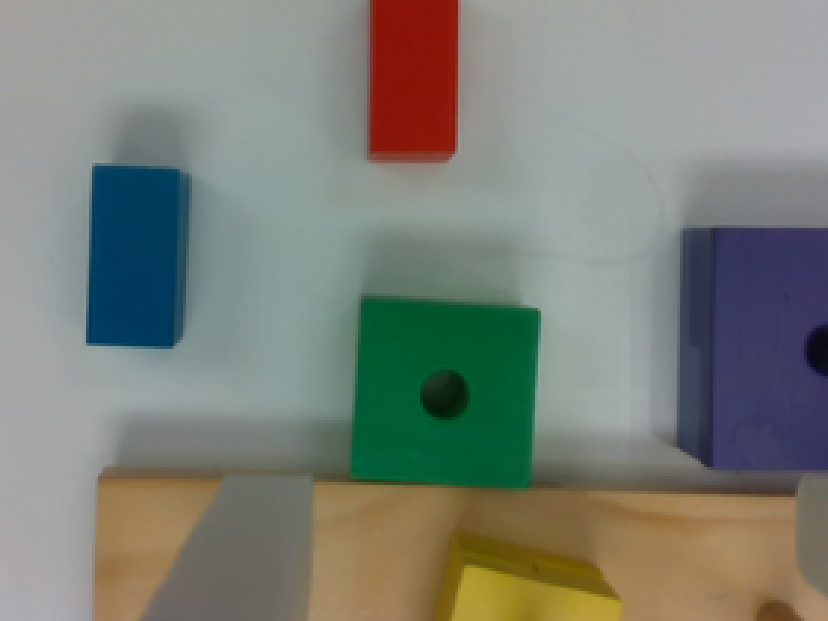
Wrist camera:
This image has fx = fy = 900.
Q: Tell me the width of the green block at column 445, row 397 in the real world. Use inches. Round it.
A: Somewhere near 2 inches.
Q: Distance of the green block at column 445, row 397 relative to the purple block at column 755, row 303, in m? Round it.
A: I'd say 0.10 meters.
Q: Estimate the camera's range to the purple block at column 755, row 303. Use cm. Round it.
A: Its depth is about 29 centimeters.
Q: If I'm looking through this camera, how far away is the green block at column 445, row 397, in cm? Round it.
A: 30 centimeters from the camera.
